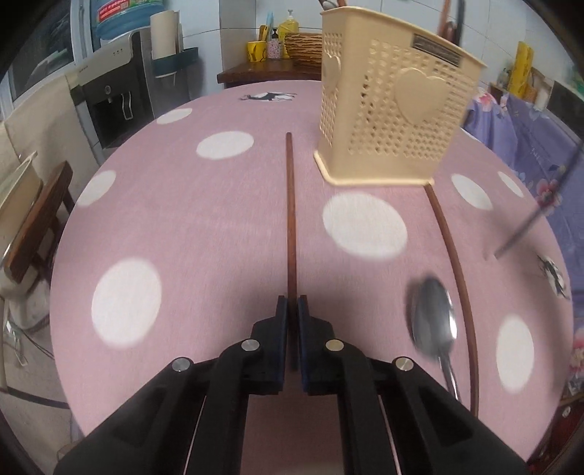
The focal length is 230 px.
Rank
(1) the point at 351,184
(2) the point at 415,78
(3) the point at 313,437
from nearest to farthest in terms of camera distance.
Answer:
1. (3) the point at 313,437
2. (2) the point at 415,78
3. (1) the point at 351,184

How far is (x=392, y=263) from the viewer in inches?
5.94

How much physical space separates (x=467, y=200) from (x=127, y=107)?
91.1 centimetres

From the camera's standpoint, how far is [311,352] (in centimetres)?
7.5

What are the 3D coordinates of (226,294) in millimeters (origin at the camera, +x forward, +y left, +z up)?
(134, 41, -31)

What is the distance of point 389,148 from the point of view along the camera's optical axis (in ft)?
0.56

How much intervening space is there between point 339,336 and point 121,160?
346mm

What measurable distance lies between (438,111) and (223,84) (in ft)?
2.69

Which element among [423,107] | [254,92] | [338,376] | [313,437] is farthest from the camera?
[254,92]

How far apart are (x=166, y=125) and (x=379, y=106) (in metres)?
0.33

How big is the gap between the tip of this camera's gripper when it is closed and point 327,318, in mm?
23

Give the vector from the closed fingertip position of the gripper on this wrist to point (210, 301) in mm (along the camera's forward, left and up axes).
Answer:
(0, 51, -1)

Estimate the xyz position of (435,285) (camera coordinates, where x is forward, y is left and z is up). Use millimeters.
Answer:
(118, -90, -25)

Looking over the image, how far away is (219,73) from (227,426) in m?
0.94

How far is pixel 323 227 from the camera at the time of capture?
0.17 meters

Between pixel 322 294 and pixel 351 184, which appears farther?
pixel 351 184

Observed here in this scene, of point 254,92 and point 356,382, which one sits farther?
point 254,92

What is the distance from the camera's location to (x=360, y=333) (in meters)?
0.12

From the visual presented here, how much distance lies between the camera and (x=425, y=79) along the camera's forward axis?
0.364 feet

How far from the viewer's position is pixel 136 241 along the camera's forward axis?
0.510 ft

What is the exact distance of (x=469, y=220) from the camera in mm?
184

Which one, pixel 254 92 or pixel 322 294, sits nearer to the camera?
pixel 322 294

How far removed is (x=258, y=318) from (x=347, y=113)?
0.501 feet

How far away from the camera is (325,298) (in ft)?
0.44

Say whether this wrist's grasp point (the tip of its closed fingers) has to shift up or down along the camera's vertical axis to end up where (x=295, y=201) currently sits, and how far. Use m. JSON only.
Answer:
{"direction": "up", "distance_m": 0.071}

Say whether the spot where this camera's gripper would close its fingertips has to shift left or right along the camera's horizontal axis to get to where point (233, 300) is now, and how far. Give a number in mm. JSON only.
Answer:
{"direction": "left", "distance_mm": 36}

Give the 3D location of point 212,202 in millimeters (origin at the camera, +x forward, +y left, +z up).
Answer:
(182, 69, 37)
